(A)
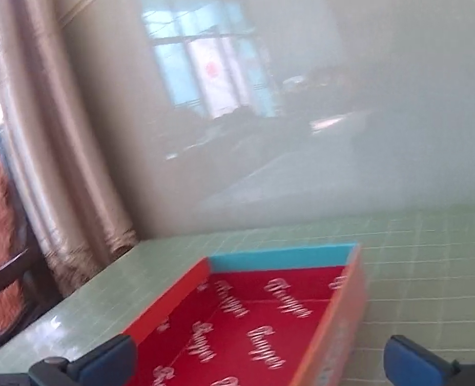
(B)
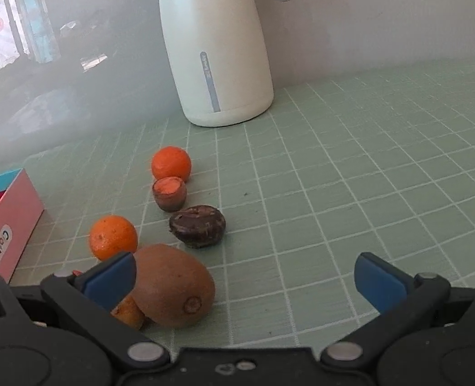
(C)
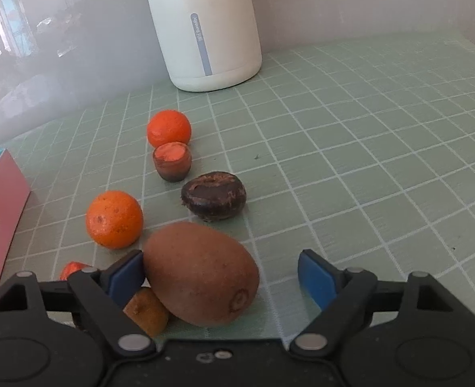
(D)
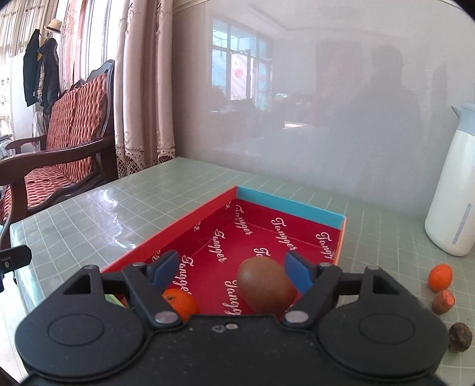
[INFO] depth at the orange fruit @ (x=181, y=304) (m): 0.16
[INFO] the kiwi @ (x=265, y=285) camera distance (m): 0.16
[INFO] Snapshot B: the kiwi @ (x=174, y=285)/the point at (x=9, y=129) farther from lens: point at (x=9, y=129)
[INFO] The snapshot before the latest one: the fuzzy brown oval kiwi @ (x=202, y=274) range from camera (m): 0.12
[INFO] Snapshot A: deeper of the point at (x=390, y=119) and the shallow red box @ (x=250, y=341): point at (x=390, y=119)
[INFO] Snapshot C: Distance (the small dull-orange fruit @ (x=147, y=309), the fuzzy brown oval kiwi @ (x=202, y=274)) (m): 0.04
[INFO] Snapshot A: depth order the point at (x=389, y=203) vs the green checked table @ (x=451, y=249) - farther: point at (x=389, y=203)
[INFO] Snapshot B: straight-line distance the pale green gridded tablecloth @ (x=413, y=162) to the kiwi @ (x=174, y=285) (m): 0.23
